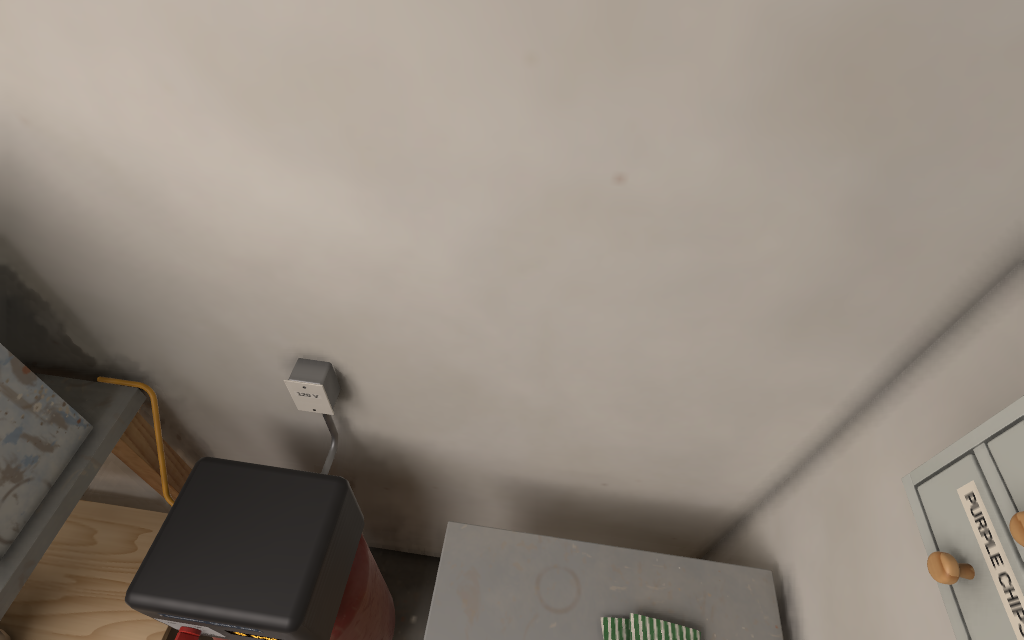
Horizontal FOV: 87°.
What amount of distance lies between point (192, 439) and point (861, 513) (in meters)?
1.341

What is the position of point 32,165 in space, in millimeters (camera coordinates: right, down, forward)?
(-594, -191, 673)

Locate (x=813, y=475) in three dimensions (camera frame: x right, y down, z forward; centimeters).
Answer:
(52.3, 27.0, 94.3)

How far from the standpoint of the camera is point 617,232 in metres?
0.633

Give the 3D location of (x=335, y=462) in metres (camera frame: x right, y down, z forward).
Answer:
(-0.408, 0.330, 1.258)

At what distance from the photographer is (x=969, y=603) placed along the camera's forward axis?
39.6cm

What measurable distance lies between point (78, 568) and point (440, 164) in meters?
1.612

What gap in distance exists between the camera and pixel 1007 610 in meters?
0.366

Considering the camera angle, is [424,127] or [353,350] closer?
[424,127]

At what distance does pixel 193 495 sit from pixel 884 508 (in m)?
1.067

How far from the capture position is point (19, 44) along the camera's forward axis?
55.0 centimetres

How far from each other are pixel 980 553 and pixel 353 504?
0.893m

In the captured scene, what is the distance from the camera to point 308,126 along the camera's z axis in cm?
57.9

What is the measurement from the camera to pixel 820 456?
0.930 meters

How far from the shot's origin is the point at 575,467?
111.4 cm

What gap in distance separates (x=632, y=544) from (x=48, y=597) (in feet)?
4.977

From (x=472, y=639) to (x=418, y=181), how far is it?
737 millimetres

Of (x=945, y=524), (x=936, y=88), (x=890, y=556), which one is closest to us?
(x=945, y=524)

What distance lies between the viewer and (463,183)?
609mm

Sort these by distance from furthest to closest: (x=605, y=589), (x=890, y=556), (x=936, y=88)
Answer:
(x=605, y=589), (x=890, y=556), (x=936, y=88)

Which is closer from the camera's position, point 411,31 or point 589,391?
point 411,31

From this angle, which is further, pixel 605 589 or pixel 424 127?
pixel 605 589

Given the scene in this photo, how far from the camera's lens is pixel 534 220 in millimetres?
636
